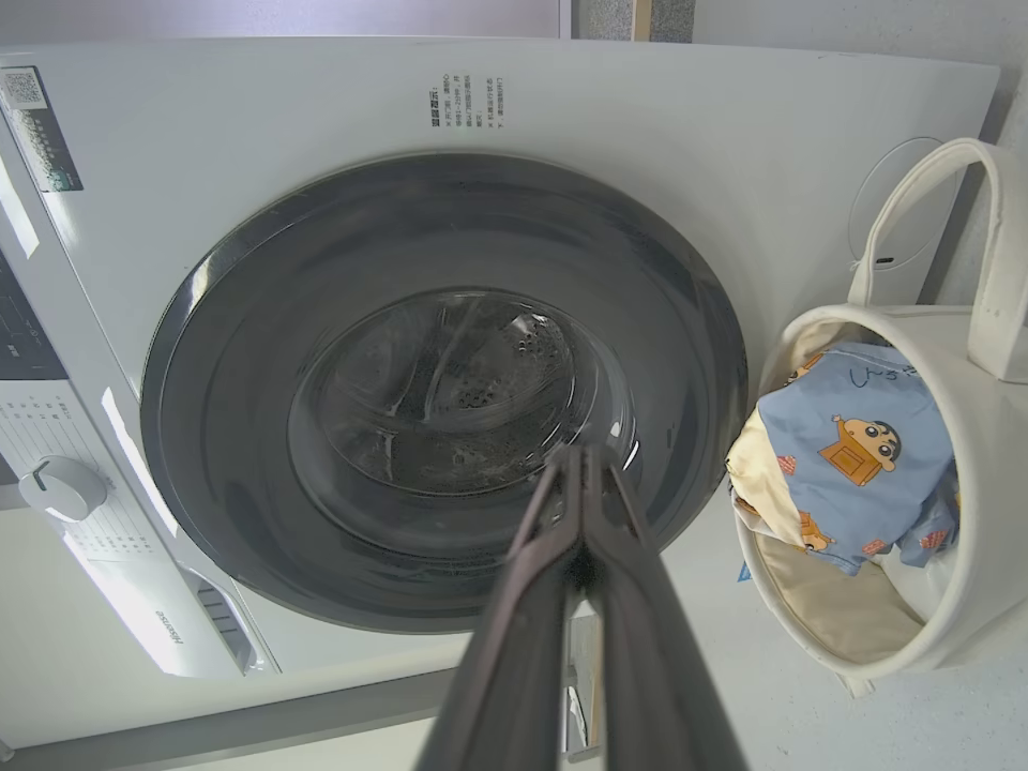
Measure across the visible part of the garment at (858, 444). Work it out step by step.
Actual size ≈ 15.6 cm
Opposite edges: (828, 349), (890, 544)
Apparent size = √((890 − 828)² + (544 − 349)²) = 205 px
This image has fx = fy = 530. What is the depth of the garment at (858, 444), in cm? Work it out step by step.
Distance = focal length × actual size / apparent size = 530 × 15.6 / 205 = 40.3 cm
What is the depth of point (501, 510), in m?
0.56
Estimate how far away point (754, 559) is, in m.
0.52
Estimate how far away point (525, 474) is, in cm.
56.0
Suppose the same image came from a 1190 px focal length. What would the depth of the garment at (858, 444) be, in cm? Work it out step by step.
Distance = focal length × actual size / apparent size = 1190 × 15.6 / 205 = 90.6 cm
